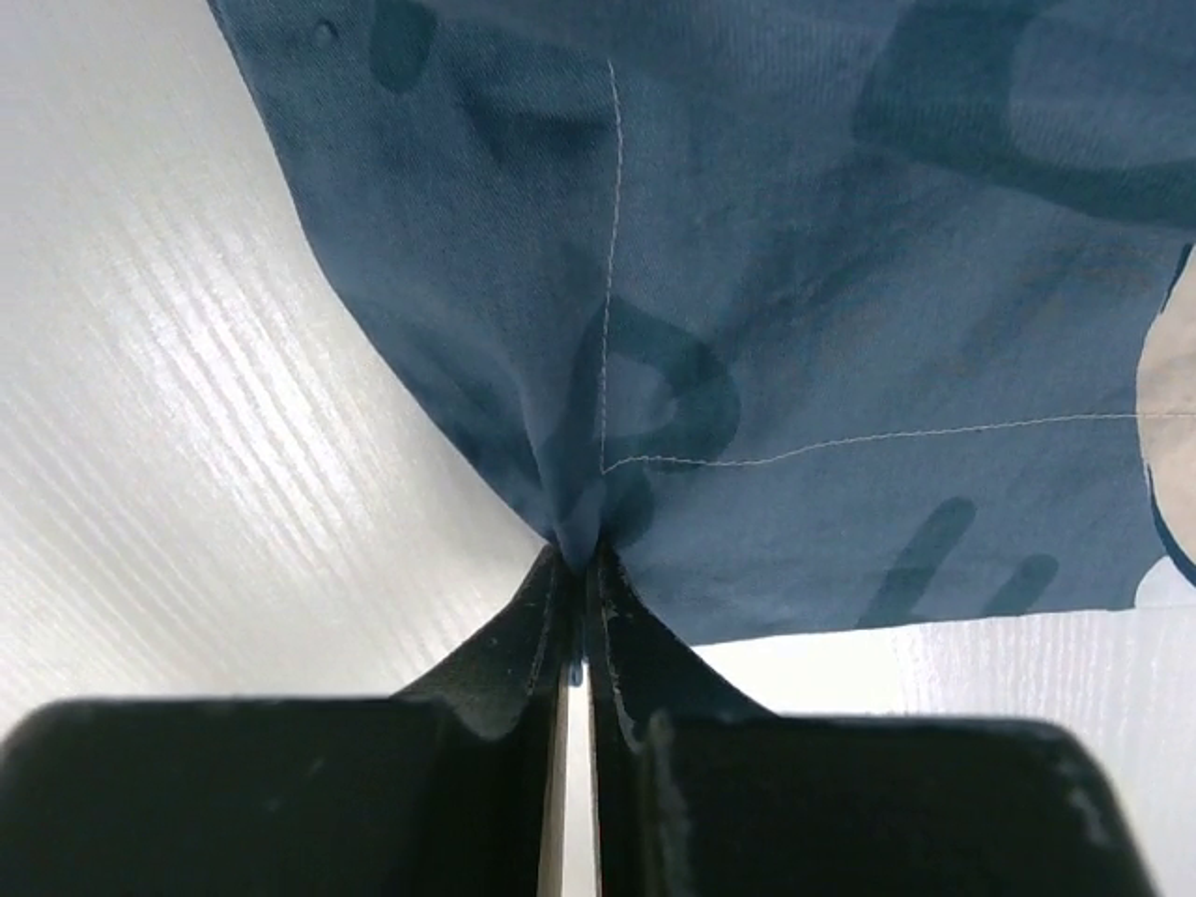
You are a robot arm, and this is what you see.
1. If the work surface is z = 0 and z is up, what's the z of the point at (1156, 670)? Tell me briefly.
It's 0.0 cm up.
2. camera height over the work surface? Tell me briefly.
It's 11.1 cm up.
